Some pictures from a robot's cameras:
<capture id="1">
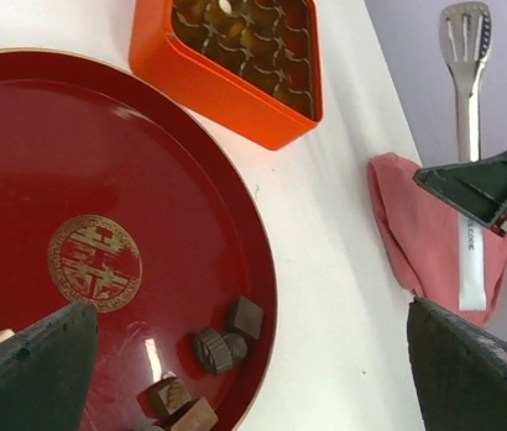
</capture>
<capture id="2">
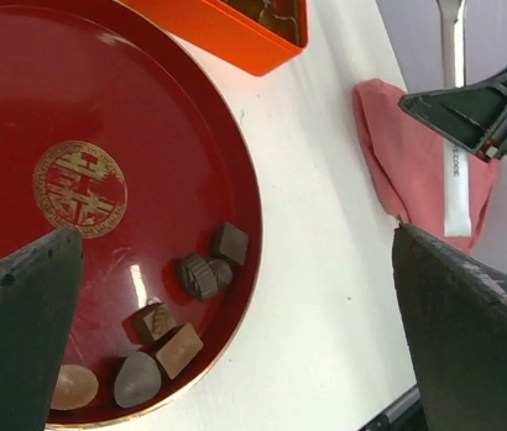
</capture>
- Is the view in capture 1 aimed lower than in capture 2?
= no
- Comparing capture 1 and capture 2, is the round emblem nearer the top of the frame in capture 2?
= yes
